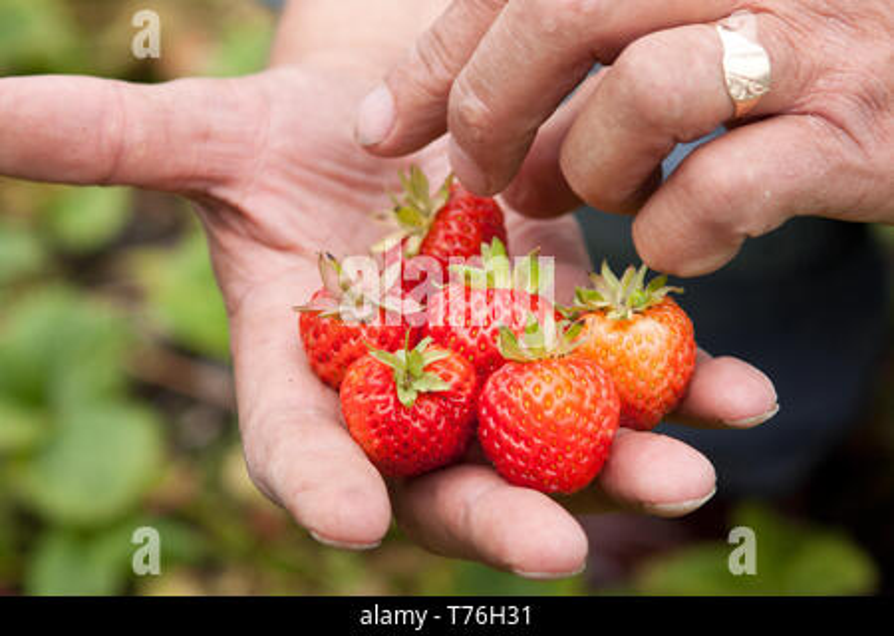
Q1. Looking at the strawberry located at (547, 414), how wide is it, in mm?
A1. My estimate is 30 mm.

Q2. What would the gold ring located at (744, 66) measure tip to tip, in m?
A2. Maybe 0.02 m.

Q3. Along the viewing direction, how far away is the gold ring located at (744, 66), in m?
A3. I'd say 0.29 m.

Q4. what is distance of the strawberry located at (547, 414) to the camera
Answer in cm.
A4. About 31 cm.

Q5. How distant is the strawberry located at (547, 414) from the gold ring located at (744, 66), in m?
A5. ~0.08 m

